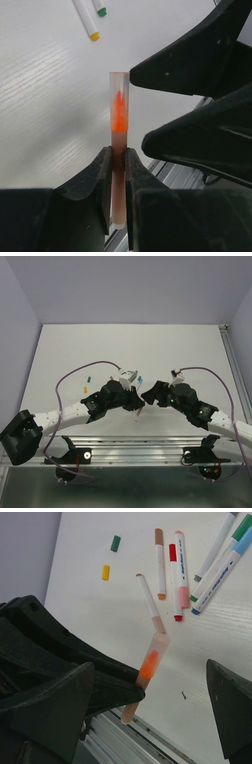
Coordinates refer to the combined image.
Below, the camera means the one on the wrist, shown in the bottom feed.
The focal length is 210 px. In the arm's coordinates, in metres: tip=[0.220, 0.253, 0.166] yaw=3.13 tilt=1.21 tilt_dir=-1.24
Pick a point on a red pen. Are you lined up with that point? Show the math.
Red pen: at (175, 575)
Going straight down, the gripper lands at: (157, 666)
Error right in the image ≈ -0.066 m, ignoring height (the point only appears right of the landing spot because of the viewpoint)
Error up in the image ≈ 0.147 m
Image right, in the arm's axes = (cos(yaw), sin(yaw)) = (cos(3.13), sin(3.13)) = (-1.000, 0.012)
Image up, in the arm's axes = (-sin(yaw), cos(yaw)) = (-0.012, -1.000)
Move = error right × image right + error up × image up = -0.066 × (-1.000, 0.012) + 0.147 × (-0.012, -1.000) = (0.064, -0.148) m
Goal = tip + move = (0.220, 0.253) + (0.064, -0.148) = (0.284, 0.105) m
Distance to move = √(0.064² + (-0.148)²) = 0.161 m
Lined up (within 0.02 m)? 0.161 ≥ 0.02, so no
